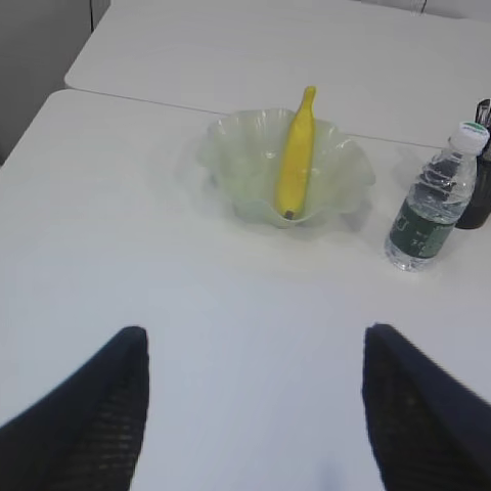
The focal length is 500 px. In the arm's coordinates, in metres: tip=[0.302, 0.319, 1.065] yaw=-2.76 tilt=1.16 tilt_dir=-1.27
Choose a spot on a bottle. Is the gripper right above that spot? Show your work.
Bottle: at (438, 196)
Spot straight below the gripper: below the picture
Offset right in the picture ≈ 0.228 m
Offset up in the picture ≈ 0.322 m
Picture right, in the arm's axes = (cos(yaw), sin(yaw)) = (cos(-2.76), sin(-2.76)) = (-0.928, -0.372)
Picture up, in the arm's axes = (-sin(yaw), cos(yaw)) = (0.372, -0.928)
Move = offset right × picture right + offset up × picture up = 0.228 × (-0.928, -0.372) + 0.322 × (0.372, -0.928) = (-0.092, -0.384) m
New position = tip + move = (0.302, 0.319) + (-0.092, -0.384) = (0.210, -0.065) m
Length of the move = √((-0.092)² + (-0.384)²) = 0.395 m
Lined up (within 0.02 m)? 0.395 ≥ 0.02, so no
